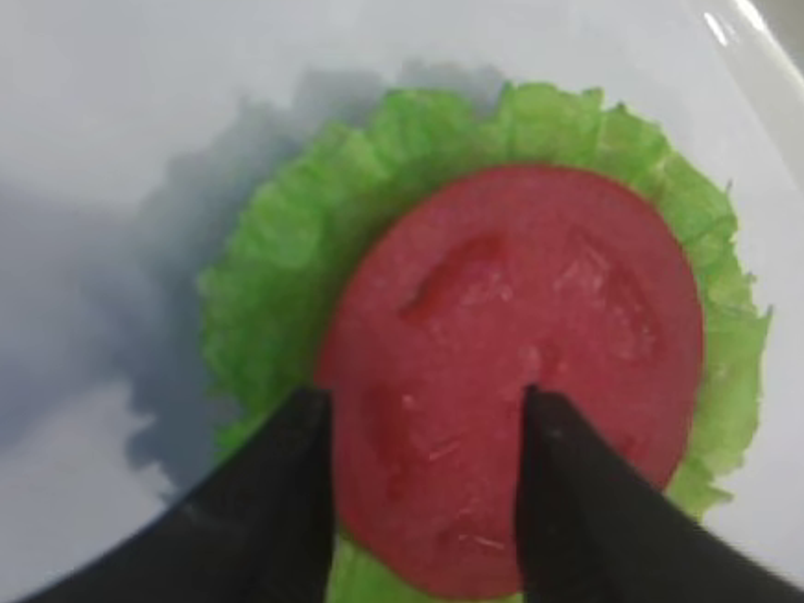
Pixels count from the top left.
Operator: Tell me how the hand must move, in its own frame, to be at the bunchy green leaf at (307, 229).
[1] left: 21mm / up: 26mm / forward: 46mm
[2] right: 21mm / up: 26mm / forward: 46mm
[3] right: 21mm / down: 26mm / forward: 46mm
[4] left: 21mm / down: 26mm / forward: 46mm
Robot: 1
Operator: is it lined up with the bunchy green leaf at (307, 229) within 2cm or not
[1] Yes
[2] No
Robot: 2
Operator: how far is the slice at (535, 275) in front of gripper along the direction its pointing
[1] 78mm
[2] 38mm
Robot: 2
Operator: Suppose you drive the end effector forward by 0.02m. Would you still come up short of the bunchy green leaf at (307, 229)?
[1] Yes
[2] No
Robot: 1
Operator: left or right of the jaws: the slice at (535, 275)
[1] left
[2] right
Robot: 2
